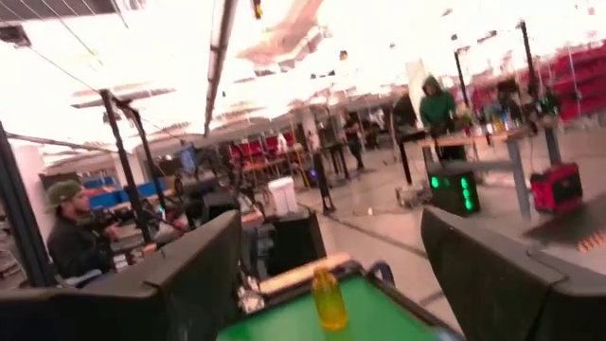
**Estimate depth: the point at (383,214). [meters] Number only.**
4.05

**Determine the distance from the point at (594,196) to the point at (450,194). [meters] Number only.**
1.22

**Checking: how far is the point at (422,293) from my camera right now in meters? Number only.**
2.13

